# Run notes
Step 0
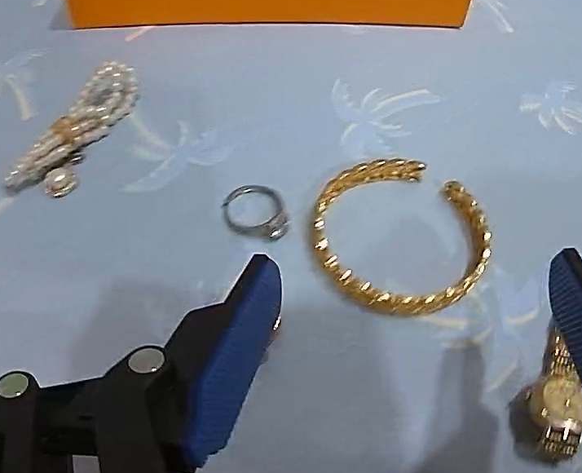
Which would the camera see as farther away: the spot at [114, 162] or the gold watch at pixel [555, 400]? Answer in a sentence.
It would be the spot at [114, 162].
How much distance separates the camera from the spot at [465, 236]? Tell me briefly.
About 16.5 cm from the camera.
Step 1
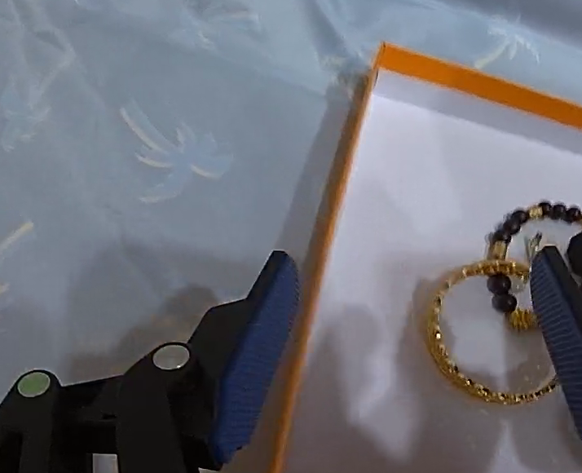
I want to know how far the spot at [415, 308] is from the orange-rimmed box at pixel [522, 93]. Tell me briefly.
About 11.9 cm.
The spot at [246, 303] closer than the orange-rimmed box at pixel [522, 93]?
yep
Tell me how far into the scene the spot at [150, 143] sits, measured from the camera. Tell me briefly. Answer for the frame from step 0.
18.8 cm or so.
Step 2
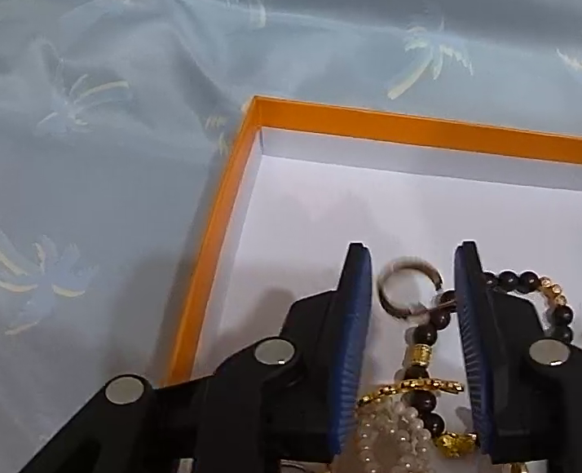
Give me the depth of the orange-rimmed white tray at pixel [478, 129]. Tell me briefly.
17.5 cm, roughly.
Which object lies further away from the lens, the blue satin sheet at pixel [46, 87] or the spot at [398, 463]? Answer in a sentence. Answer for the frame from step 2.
The blue satin sheet at pixel [46, 87] is further.
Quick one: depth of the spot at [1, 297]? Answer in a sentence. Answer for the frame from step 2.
It's 16.3 cm away.
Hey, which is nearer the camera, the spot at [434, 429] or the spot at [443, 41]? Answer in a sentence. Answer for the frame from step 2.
The spot at [434, 429] is nearer.
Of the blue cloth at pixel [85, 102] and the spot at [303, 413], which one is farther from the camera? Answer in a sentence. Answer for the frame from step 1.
The blue cloth at pixel [85, 102] is deeper.
